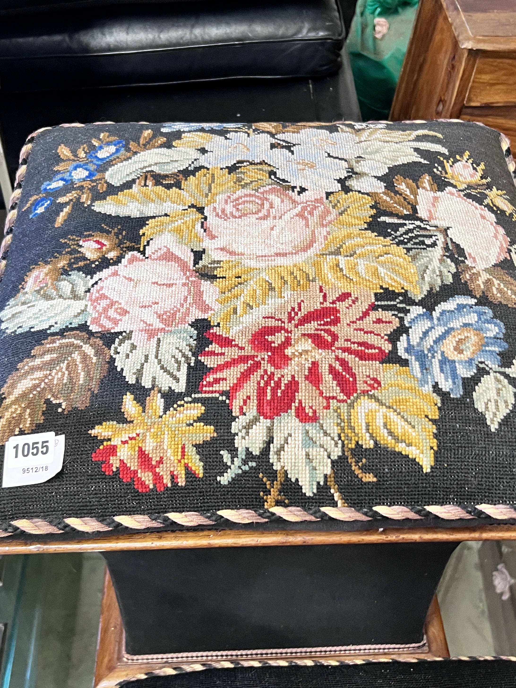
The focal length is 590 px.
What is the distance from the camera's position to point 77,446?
483 mm

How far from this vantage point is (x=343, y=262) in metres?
0.57

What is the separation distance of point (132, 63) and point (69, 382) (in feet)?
2.55

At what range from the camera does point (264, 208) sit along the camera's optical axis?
2.01 feet

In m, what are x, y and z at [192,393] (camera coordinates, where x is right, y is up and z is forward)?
(-0.06, -0.04, 0.50)

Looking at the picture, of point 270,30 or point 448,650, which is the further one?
point 270,30

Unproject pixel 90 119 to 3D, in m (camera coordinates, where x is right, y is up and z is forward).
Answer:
(-0.31, 0.41, 1.07)

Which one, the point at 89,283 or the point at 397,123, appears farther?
the point at 397,123

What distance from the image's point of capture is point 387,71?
1354 mm

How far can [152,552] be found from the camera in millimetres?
623

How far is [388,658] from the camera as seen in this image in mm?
691

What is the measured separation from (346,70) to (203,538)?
948 mm

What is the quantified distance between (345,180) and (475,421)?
0.30 m

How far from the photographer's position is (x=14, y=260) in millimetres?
609

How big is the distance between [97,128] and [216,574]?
1.77 feet

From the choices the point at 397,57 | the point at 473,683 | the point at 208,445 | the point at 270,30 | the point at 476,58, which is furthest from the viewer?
the point at 397,57

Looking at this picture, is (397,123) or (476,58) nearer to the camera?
(397,123)

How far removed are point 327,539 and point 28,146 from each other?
570 mm

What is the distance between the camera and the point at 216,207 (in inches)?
24.1

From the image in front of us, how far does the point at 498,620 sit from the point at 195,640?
458 millimetres

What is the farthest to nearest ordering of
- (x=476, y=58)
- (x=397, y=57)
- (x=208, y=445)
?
(x=397, y=57)
(x=476, y=58)
(x=208, y=445)

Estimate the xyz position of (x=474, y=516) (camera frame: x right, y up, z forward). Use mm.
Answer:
(178, -142, 482)

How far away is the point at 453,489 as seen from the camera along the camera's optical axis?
1.58 ft
